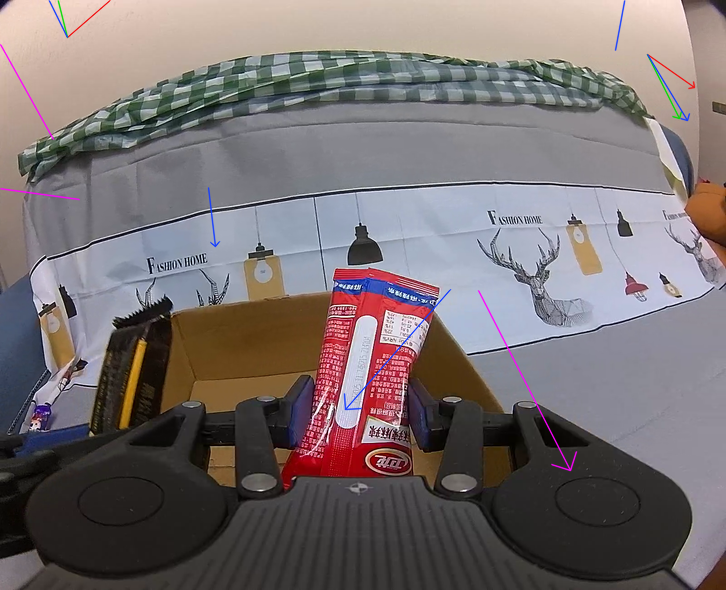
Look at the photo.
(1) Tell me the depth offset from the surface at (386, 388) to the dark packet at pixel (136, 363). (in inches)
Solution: -1.1 inches
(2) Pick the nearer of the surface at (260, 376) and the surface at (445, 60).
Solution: the surface at (260, 376)
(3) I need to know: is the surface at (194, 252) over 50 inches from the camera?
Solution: no
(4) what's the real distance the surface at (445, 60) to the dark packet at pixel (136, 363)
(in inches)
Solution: 28.3 inches
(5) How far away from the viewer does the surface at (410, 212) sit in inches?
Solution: 21.8 inches
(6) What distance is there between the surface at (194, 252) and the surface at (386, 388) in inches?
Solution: 19.3 inches
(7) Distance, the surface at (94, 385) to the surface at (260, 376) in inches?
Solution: 11.9 inches
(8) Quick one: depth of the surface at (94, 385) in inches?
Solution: 15.9 inches
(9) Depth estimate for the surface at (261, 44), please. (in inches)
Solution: 22.1 inches
